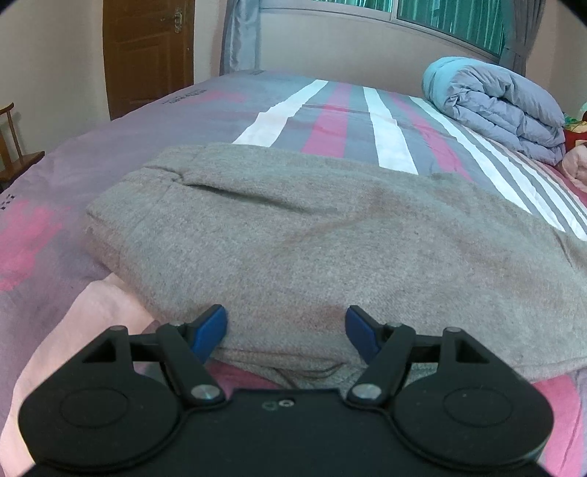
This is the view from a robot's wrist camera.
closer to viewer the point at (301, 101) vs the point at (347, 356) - The point at (347, 356)
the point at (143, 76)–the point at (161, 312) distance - 2.05 meters
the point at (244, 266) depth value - 0.15 meters
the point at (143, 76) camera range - 1.46 meters
